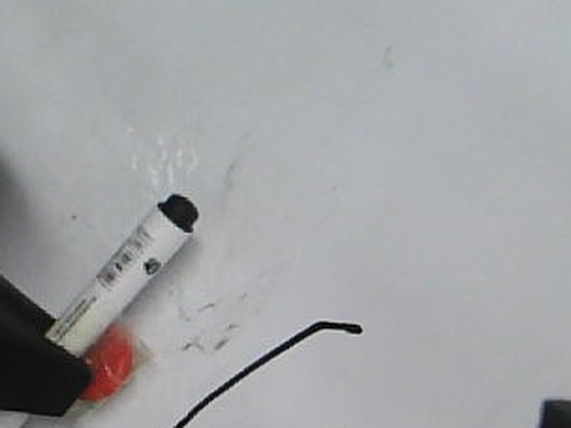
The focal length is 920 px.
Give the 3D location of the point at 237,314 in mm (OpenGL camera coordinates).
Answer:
(-17, -36, -331)

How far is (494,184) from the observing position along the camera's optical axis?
308 millimetres

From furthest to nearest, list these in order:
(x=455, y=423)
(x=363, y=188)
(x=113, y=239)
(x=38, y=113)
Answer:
(x=38, y=113) > (x=113, y=239) > (x=363, y=188) > (x=455, y=423)

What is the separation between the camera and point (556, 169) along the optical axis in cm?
30.2

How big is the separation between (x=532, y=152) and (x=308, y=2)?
0.106m

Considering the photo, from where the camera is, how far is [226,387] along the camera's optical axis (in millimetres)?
325

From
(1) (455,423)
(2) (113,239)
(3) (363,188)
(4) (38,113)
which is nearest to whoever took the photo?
(1) (455,423)

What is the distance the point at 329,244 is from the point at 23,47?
0.178 m

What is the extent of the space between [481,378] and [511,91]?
0.315 ft

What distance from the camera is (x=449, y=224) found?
31.0 centimetres

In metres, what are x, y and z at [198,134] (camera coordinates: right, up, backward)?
(-0.034, 0.031, -0.358)

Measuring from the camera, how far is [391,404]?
0.301 m

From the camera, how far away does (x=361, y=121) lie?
33.3 centimetres

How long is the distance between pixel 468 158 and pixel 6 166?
19.9 centimetres

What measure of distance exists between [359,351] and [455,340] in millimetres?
32

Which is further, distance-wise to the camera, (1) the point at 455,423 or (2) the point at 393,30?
(2) the point at 393,30

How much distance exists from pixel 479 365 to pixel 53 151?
0.649 ft

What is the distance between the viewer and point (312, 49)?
34.9cm

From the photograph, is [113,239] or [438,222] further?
[113,239]

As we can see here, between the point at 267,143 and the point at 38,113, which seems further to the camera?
the point at 38,113

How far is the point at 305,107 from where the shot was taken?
343mm

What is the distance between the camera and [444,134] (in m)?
0.320

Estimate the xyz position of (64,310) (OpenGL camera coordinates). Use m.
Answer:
(-0.082, -0.036, -0.336)
